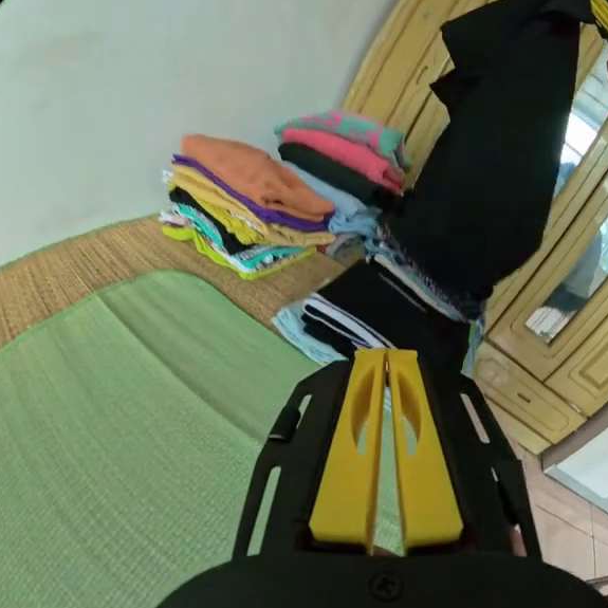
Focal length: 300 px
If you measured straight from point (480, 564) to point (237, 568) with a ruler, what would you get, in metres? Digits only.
0.049
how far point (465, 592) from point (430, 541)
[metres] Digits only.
0.018
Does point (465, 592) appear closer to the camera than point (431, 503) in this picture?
yes
